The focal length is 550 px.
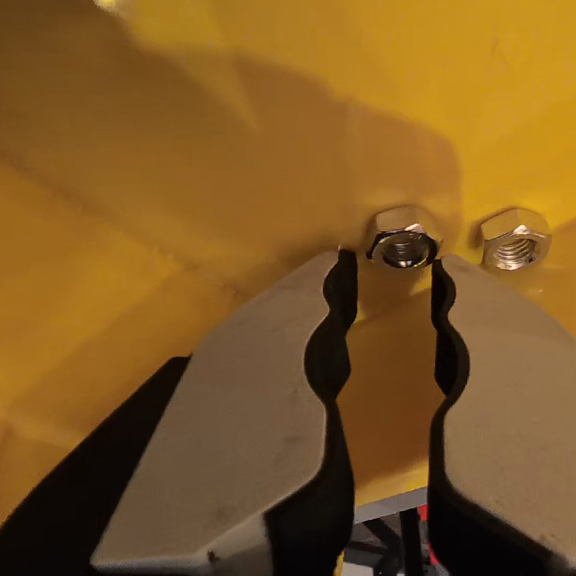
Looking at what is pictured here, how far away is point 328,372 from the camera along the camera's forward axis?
100 millimetres

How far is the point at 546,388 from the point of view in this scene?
0.265ft

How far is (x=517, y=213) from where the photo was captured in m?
0.125

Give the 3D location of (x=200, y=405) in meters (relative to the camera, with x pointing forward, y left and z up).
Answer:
(0.089, 0.012, -0.018)

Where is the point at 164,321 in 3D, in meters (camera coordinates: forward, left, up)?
(0.138, 0.027, -0.008)

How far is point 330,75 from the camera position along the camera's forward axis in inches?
4.09

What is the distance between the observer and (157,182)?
0.128 m

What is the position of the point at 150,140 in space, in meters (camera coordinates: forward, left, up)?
(0.119, 0.026, 0.029)

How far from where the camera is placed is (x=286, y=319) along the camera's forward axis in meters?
0.105

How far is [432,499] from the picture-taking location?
0.072 meters

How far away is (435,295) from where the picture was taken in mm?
119

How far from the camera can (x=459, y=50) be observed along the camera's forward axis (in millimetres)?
97
